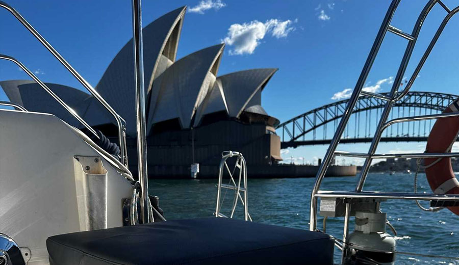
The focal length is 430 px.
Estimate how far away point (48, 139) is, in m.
2.045
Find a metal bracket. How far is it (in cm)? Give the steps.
Pixel: (126, 211)
Opposite edges: (126, 197), (126, 225)
Size in pixels = 225 - 197 = 28 px
Actual size: about 14.0 cm
Distance from the camera = focal length * actual size / size in pixels = 430 * 14.0 / 28 = 215.0 cm
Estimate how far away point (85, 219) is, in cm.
207.8
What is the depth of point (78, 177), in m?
2.077
